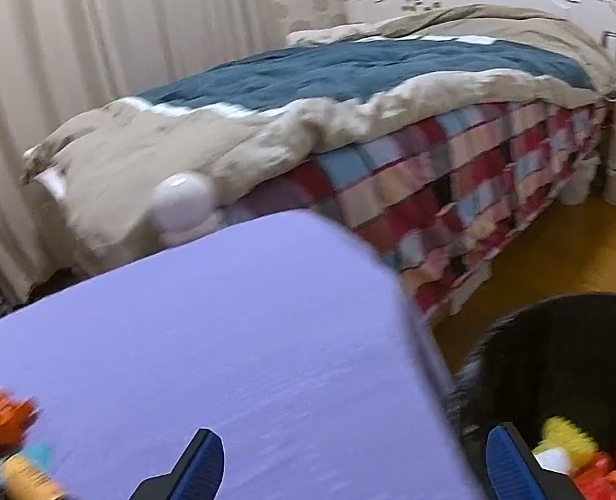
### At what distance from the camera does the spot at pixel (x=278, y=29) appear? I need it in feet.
7.5

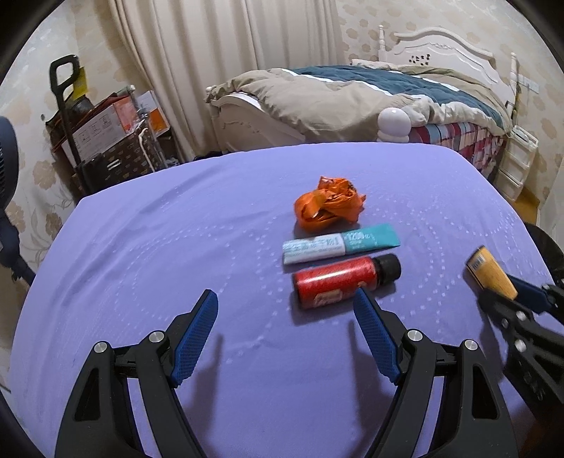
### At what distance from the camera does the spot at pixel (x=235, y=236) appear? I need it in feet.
0.6

